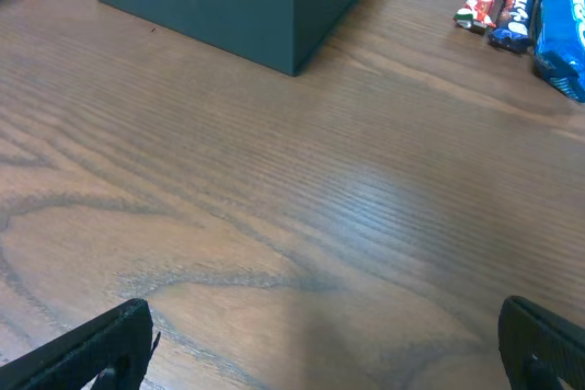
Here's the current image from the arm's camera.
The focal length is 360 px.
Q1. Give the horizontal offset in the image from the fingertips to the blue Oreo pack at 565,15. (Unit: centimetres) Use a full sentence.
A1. Lining my fingers up with the blue Oreo pack at 565,15 takes a sideways move of 20.1 cm to the right.

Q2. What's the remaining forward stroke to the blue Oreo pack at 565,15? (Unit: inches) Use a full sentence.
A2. The approach-axis offset between the TCP and the blue Oreo pack at 565,15 is 10.1 in.

